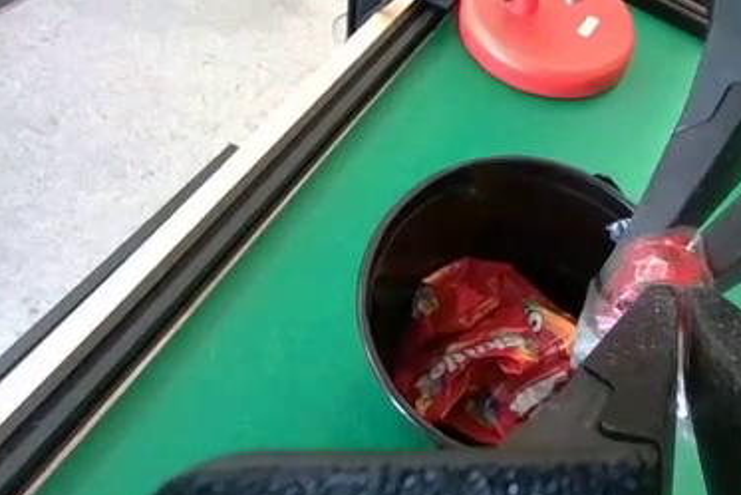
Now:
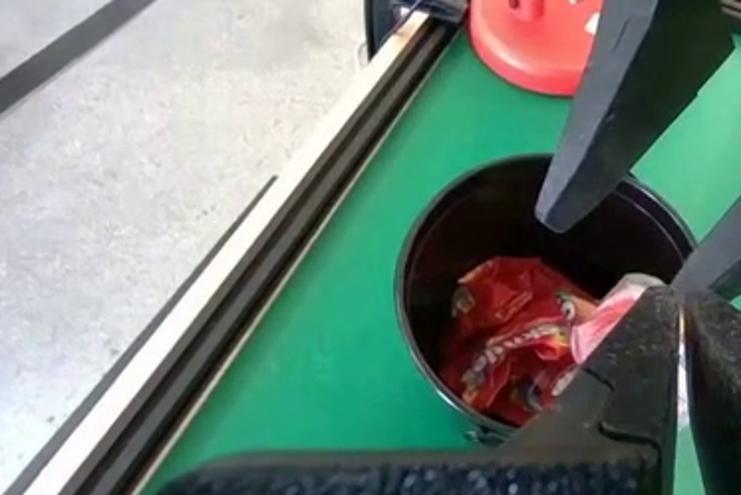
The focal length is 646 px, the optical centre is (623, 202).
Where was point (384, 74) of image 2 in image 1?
[364, 52]
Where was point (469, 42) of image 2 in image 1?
[456, 30]
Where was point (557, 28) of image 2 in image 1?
[549, 27]
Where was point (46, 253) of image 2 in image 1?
out of view
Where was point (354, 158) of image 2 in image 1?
[323, 137]
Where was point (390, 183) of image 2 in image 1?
[359, 168]
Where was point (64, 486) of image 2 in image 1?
out of view
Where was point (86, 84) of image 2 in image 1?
[34, 23]
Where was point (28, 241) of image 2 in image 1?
out of view
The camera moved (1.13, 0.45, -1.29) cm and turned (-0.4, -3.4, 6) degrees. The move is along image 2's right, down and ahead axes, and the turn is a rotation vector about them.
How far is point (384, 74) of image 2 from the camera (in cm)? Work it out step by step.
Match in image 1: (364, 52)
Lens distortion: small
Corrected for the turn = (364, 52) rotated by (0.4, 3.4, -6) degrees = (393, 76)
Parallax in x = 393 - 384 = 9 px, too small to triangulate
Depth by eye ≈ 47.6 cm
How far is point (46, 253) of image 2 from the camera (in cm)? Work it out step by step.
Match in image 1: out of view, so can't triangulate
Depth by eye ≈ 116.5 cm
